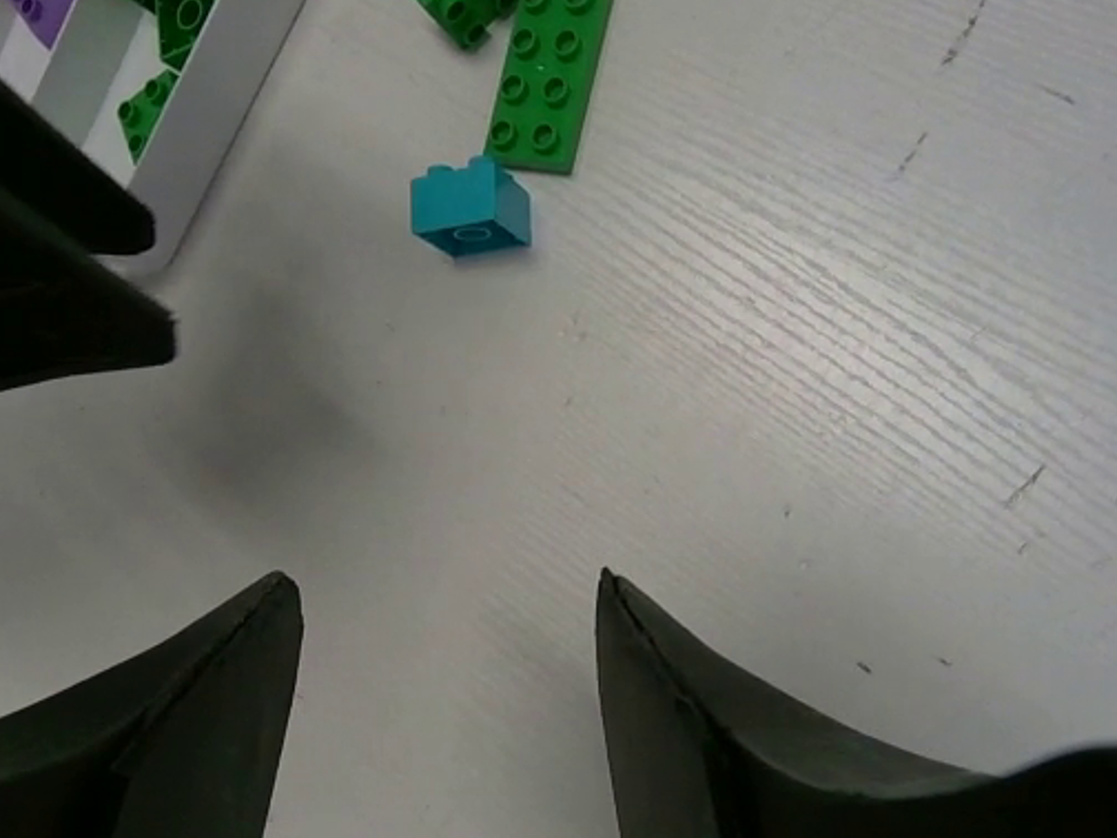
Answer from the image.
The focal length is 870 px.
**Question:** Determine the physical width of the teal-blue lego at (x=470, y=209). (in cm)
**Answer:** 4.2

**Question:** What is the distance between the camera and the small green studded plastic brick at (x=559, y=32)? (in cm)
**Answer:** 29.3

